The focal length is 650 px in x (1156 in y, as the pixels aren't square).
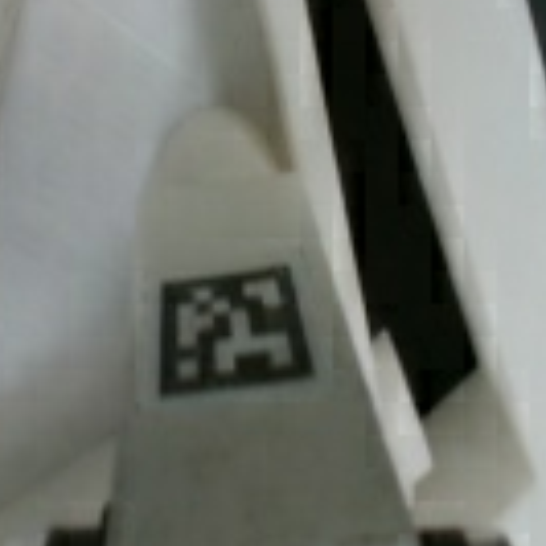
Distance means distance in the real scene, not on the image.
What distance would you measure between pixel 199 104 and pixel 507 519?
0.081m

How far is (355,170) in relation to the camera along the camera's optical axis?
148 millimetres

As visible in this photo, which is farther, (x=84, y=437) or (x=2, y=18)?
(x=84, y=437)

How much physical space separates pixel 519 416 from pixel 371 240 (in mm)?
37

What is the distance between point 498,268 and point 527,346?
1.2 cm

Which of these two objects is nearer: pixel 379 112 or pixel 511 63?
pixel 511 63

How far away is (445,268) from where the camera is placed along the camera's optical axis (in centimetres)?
15.5

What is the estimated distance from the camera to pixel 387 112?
0.146m

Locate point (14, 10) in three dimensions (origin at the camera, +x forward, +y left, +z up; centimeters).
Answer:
(12.4, 5.1, 3.0)

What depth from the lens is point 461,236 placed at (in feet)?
0.413

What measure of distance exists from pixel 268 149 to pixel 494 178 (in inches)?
1.76

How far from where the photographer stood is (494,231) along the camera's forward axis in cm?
12.6

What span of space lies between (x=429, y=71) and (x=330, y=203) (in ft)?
0.070

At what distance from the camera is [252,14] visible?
5.46 inches

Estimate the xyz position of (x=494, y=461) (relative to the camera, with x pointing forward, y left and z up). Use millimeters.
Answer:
(145, -47, -23)

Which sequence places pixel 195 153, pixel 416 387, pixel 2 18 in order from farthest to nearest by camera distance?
pixel 416 387 > pixel 195 153 > pixel 2 18

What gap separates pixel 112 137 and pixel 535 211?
8.6cm

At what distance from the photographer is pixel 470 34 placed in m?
0.117

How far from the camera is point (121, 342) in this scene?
14.8 centimetres

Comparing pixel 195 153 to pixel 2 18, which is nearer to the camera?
pixel 2 18

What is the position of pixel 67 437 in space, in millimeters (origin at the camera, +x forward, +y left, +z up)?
(149, 48, -22)

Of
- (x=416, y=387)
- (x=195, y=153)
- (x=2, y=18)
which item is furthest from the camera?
(x=416, y=387)

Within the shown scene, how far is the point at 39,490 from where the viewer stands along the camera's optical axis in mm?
148
